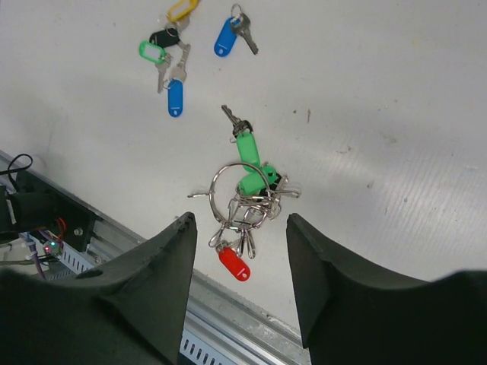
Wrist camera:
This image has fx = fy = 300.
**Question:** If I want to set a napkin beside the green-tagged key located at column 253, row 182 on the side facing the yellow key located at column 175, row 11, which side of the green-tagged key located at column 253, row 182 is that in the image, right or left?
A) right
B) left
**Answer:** B

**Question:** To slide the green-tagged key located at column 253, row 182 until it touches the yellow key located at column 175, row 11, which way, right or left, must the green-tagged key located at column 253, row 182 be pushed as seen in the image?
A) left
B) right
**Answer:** A

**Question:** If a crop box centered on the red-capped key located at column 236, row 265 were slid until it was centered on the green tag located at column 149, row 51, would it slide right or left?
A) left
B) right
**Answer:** A

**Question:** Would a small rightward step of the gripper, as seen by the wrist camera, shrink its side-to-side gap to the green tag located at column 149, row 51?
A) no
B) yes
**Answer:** A

